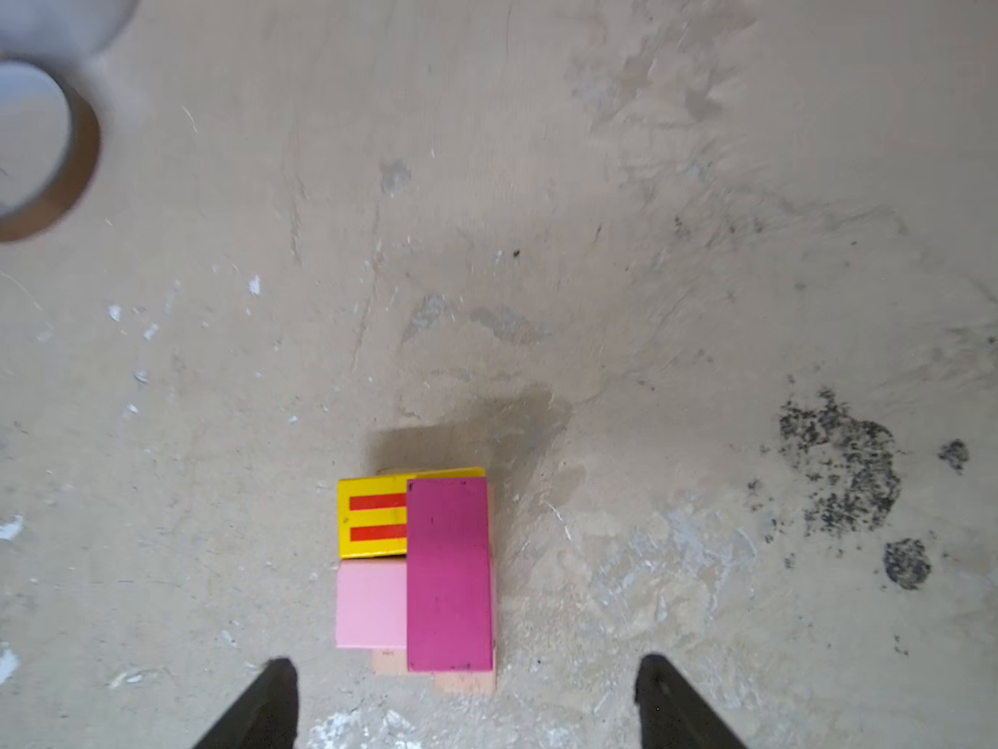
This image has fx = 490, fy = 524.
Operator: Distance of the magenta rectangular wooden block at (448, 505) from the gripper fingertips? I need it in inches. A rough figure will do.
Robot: about 3 in
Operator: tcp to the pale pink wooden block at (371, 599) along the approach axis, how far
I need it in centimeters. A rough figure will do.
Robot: about 7 cm
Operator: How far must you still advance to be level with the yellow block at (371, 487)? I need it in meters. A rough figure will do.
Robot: about 0.10 m
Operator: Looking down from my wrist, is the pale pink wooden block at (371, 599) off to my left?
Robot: yes
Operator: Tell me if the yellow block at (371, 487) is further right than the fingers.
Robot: no
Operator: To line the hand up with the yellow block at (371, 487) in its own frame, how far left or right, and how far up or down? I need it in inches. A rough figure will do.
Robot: left 1 in, down 1 in
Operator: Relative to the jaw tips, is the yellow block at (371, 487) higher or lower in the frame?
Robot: higher
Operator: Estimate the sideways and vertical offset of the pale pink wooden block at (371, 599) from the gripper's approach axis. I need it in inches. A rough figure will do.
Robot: left 1 in, down 2 in
